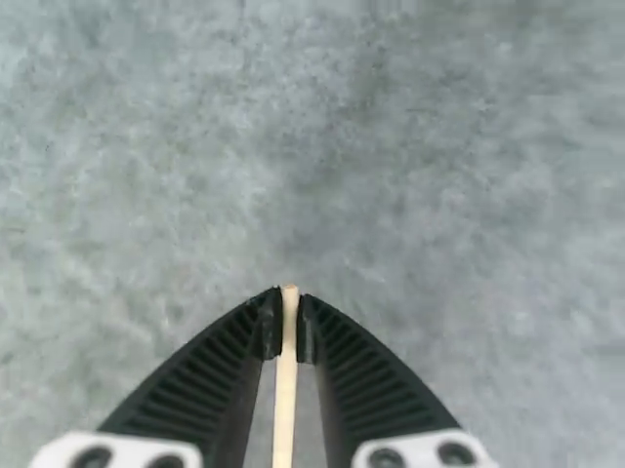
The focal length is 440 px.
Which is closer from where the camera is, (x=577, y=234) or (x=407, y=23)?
(x=407, y=23)

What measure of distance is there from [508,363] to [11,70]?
0.619 ft

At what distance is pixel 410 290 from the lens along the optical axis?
6.10 inches

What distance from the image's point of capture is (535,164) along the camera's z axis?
146mm

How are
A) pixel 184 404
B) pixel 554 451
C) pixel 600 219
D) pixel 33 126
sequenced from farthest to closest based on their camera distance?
pixel 554 451 > pixel 600 219 > pixel 33 126 > pixel 184 404

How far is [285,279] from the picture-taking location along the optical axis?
0.152m

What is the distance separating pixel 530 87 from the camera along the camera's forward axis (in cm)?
13.9

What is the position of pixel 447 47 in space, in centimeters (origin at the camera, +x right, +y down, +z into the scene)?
(3.8, -5.7, 13.4)

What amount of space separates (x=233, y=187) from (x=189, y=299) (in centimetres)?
4.2

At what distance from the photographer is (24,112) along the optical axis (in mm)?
130

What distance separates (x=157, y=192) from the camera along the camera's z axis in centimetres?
14.0

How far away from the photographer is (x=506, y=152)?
5.68 inches

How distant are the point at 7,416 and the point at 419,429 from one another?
156 mm

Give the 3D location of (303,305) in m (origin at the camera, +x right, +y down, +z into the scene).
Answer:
(-0.005, 0.020, 0.126)

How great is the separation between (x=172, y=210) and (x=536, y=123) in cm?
12.0

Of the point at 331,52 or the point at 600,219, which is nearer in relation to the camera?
the point at 331,52

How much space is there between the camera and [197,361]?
3.84 inches
